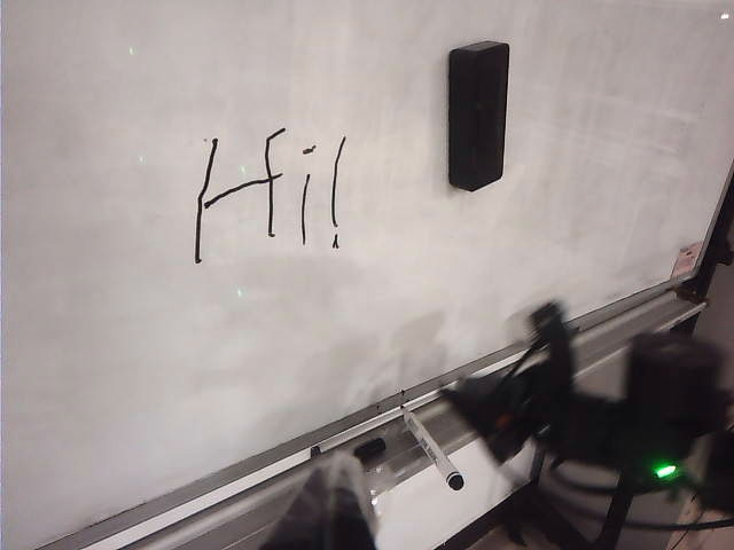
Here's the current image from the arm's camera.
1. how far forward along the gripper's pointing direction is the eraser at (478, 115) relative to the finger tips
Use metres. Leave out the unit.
0.318
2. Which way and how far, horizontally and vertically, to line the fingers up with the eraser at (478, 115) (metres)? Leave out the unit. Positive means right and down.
0.095, -0.095
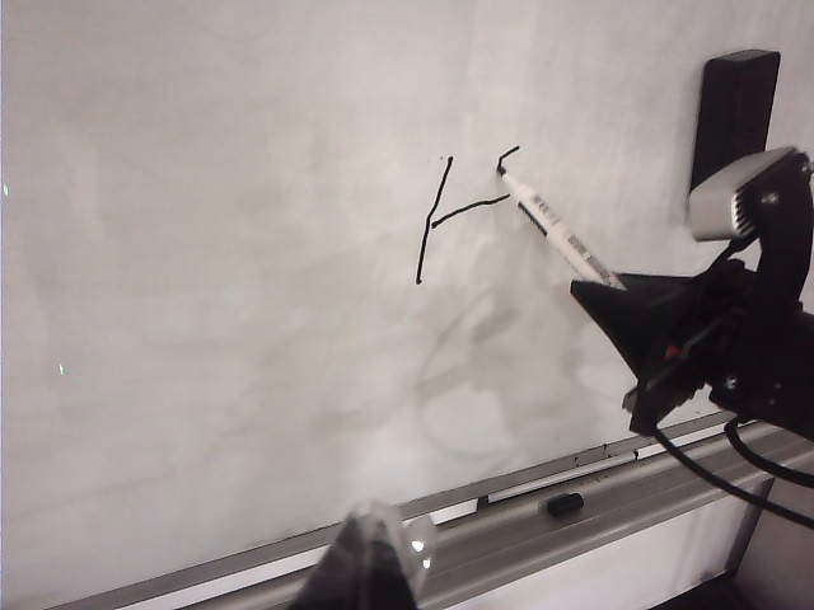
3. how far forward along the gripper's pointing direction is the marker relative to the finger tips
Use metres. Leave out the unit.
0.200
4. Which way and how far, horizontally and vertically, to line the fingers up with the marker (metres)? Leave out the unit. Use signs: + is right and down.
0.103, -0.049
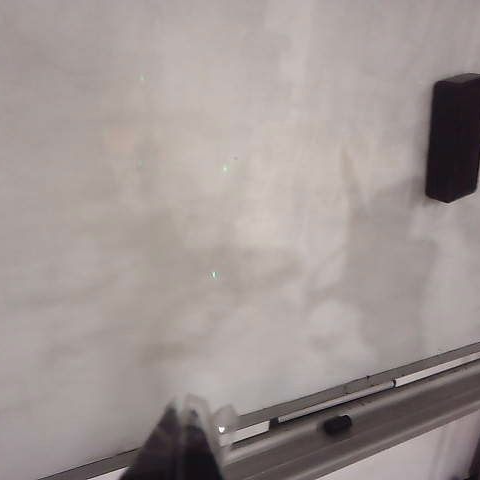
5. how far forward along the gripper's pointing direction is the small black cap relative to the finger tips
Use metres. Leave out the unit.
0.239
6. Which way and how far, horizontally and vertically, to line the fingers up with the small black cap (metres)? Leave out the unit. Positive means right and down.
0.147, 0.267
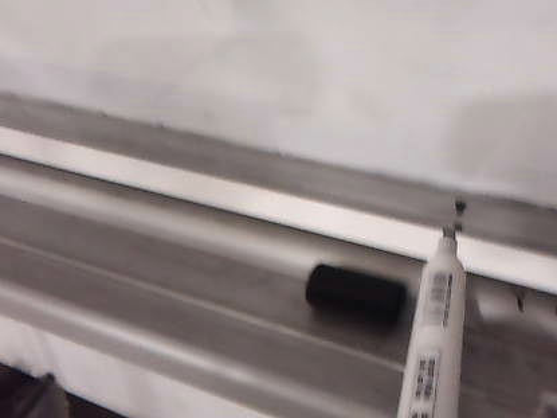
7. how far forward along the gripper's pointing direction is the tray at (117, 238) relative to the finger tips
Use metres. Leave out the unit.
0.132
